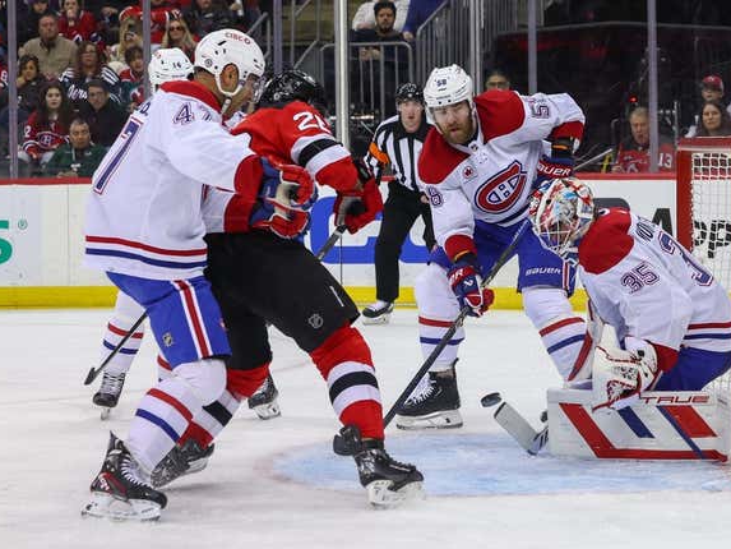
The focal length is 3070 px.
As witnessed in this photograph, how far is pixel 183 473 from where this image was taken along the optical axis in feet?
22.0

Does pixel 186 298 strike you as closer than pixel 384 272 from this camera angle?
Yes

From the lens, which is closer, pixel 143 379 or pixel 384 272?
pixel 143 379

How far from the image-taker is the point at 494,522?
19.2ft

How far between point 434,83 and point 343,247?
7.40 metres

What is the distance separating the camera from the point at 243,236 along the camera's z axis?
6.45m

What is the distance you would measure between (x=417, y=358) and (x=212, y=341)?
560 cm

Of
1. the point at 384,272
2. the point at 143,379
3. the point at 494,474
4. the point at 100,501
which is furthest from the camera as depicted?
the point at 384,272

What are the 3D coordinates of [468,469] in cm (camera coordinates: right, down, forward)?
(24, 45, 708)

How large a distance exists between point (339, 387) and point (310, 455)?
4.51 feet

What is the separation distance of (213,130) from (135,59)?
10338 millimetres

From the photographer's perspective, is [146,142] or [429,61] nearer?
[146,142]

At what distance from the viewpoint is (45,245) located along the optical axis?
15.7m

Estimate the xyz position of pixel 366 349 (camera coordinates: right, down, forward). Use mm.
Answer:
(3, 153, 6277)

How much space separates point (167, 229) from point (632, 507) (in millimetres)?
1073

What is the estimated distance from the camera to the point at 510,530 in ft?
18.8

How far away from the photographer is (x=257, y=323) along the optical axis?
22.2 ft

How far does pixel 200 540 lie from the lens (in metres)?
5.64

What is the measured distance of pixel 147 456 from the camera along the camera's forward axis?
591 centimetres

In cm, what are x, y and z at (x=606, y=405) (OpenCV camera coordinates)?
(55, 30, 696)

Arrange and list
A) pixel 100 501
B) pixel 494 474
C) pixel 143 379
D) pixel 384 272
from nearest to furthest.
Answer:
1. pixel 100 501
2. pixel 494 474
3. pixel 143 379
4. pixel 384 272

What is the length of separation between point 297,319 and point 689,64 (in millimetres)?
9334

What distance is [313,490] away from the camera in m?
6.59
